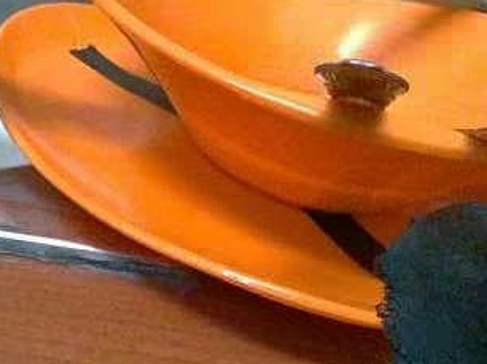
The distance between the camera and the spot at pixel (483, 350) comes out to 0.082m.
The actual distance between the bowl located at (355, 132) and the spot at pixel (471, 159) is close to 0.027m.
The spot at pixel (107, 51) sits deeper in the scene than the spot at pixel (118, 21), by 0.121m.
distance from the spot at pixel (123, 138) to the spot at pixel (107, 51) is roughly 0.077m
Between the bowl located at (355, 132) and the spot at pixel (69, 138), the nearer to the camera turns out to be the bowl located at (355, 132).
